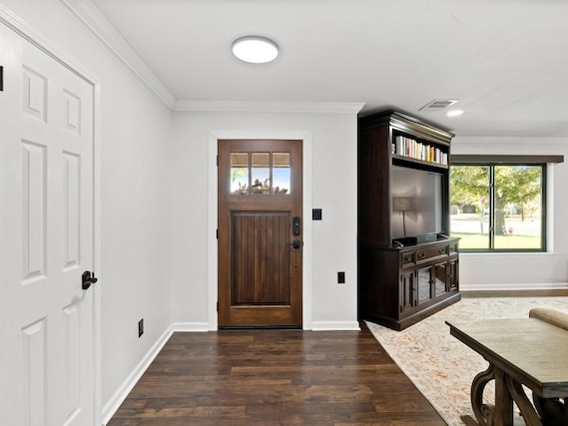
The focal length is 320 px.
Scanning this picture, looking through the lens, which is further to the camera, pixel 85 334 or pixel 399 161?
pixel 399 161

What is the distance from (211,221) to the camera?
3263mm

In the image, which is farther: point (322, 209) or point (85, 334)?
point (322, 209)

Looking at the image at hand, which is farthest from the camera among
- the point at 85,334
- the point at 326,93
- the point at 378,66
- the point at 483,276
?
the point at 483,276

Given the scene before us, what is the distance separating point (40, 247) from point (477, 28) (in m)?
2.58

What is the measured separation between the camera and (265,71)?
2460 mm

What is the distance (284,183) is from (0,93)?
2.41 m

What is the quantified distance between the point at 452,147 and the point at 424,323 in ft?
9.06

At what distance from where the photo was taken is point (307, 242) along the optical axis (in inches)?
130

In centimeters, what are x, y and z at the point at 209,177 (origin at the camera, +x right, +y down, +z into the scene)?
(-77, -37, 325)

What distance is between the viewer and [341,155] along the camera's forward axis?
3.33 m

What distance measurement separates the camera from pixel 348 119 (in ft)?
10.8

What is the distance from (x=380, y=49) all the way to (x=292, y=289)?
2.31 metres

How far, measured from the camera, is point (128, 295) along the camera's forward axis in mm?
2218

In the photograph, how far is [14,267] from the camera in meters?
1.22

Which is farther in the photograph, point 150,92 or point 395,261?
point 395,261

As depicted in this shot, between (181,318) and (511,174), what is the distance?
5.22m

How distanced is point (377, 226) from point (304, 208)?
0.86 meters

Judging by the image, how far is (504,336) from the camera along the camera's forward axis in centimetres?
163

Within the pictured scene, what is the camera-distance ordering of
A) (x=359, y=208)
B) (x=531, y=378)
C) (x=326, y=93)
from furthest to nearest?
1. (x=359, y=208)
2. (x=326, y=93)
3. (x=531, y=378)

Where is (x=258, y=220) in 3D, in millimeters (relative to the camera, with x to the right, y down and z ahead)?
(-273, 84, 3302)

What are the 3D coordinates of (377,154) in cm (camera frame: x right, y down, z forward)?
(103, -65, 348)

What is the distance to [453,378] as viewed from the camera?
7.80ft
